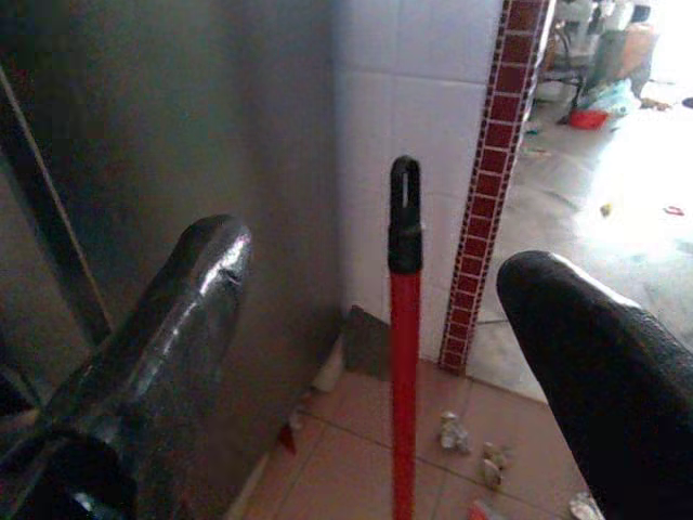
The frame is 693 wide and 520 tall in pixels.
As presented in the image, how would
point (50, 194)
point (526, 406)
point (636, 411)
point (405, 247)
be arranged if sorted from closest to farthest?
point (636, 411) → point (405, 247) → point (50, 194) → point (526, 406)

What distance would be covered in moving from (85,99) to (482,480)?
3.204 feet

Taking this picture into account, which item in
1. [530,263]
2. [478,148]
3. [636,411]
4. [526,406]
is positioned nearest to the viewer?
[636,411]

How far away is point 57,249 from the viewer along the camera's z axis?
41.5cm

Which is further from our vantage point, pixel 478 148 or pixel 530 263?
pixel 478 148

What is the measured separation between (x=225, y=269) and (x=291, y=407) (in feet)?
3.134

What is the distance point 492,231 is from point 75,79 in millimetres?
774

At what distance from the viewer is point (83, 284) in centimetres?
44.7

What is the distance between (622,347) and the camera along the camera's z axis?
6.8 cm

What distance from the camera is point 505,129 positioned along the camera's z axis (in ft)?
2.705

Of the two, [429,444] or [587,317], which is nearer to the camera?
[587,317]

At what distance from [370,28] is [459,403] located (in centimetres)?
87.4

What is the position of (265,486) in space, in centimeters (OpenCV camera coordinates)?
(-17.7, 48.1, 92.8)

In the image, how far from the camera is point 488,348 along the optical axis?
1.258 metres

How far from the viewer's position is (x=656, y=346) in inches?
2.57

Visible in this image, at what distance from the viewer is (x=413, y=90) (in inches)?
34.49

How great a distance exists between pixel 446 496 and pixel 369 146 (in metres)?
0.759

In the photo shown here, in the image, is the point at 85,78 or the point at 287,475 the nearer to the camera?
the point at 85,78

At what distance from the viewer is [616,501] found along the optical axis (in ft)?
0.223

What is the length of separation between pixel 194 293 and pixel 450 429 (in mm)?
1035

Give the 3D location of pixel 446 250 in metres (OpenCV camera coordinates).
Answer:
(0.221, -0.017, 1.017)

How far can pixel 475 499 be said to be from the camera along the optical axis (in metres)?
0.911

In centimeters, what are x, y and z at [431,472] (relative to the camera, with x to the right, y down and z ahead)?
(17.6, 46.5, 95.7)
